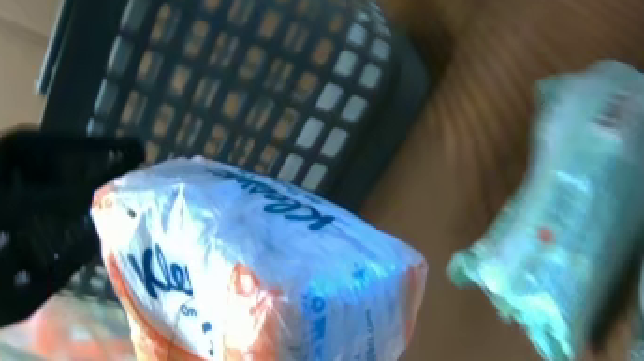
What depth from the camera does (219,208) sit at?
3.46 inches

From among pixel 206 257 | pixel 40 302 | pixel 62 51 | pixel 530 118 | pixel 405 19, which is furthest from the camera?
pixel 405 19

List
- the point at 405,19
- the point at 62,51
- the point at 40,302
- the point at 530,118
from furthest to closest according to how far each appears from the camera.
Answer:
the point at 405,19 → the point at 62,51 → the point at 530,118 → the point at 40,302

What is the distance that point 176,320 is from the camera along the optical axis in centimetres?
9.4

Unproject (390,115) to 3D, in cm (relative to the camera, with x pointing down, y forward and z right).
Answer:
(-5.3, 50.8, 5.4)

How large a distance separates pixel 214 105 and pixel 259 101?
35mm

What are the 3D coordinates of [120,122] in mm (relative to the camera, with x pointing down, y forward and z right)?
(-46, 476, -160)

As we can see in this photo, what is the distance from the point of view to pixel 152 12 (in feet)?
1.44

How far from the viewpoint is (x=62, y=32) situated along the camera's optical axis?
42.6cm

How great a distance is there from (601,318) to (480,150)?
0.557 feet

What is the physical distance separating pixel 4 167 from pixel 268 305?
31.4 cm

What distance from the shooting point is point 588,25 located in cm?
35.2

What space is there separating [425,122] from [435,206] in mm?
99

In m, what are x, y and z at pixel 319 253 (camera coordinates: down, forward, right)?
(0.009, 0.077, -0.001)

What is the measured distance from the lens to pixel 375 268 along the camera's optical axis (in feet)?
0.25

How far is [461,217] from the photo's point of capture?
0.38 metres

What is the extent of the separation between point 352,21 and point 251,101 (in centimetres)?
10.3

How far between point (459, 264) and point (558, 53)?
151 millimetres

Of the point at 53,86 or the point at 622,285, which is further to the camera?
the point at 53,86

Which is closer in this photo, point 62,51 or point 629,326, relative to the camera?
point 629,326

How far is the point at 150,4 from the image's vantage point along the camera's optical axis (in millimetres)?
434

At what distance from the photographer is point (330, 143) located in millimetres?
508

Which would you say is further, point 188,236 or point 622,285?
point 622,285
